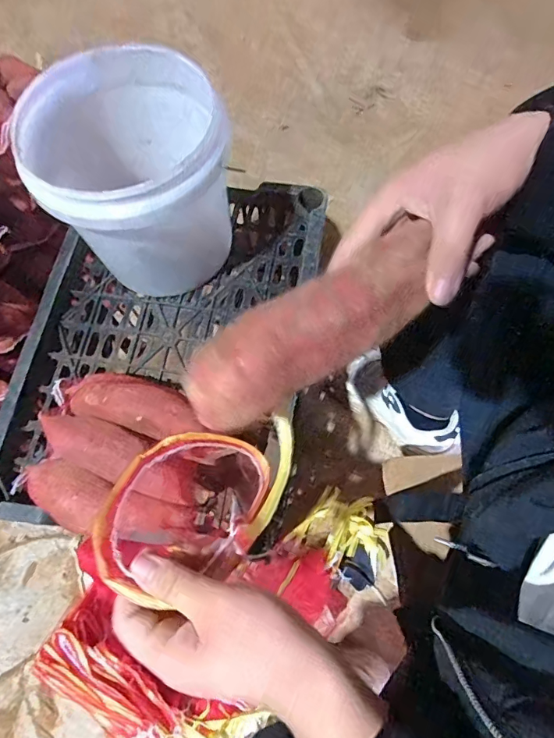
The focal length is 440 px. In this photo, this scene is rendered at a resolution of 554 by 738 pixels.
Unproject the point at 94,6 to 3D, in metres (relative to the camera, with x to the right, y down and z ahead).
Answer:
(-0.485, -0.961, 1.222)

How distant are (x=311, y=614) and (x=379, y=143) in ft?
3.307

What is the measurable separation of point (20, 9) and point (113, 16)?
39.8cm

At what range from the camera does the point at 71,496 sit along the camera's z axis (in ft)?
1.411

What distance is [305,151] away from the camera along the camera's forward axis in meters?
1.061

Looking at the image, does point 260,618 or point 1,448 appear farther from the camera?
point 1,448

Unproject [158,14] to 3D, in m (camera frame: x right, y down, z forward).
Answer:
(-0.302, -0.902, 1.169)

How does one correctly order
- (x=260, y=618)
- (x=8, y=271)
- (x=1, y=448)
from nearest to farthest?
(x=260, y=618) → (x=1, y=448) → (x=8, y=271)

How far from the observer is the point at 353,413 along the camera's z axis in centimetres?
79.1

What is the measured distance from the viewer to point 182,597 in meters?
0.280

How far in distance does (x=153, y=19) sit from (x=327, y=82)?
1.576 feet

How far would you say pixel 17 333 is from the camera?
728 millimetres

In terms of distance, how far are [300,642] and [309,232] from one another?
474mm

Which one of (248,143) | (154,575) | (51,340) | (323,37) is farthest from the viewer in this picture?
(323,37)

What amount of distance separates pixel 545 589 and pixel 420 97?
3.867ft

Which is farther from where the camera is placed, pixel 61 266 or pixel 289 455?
pixel 61 266

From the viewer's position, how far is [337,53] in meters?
1.176

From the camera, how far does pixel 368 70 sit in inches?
44.02

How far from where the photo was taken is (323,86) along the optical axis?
111.8cm

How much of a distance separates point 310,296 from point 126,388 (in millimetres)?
259

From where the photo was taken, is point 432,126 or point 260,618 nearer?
point 260,618

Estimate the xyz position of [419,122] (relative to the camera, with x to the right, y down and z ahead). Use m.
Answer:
(0.337, -0.577, 1.054)

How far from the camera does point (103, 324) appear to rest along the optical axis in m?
0.581
